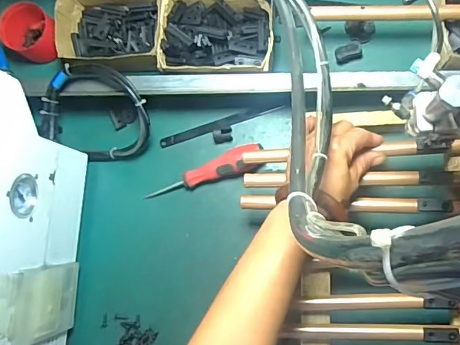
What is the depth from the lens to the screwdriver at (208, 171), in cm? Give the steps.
Edge pixels: (145, 196), (261, 148)
True size across the line of sight ≈ 15.9 cm
Size in the image = √((261 − 145)² + (196 − 148)²) = 126 px
Focal length ≈ 440 px
Depth = focal length × true size ÷ size in the image = 440 × 15.9 ÷ 126 = 55.5 cm
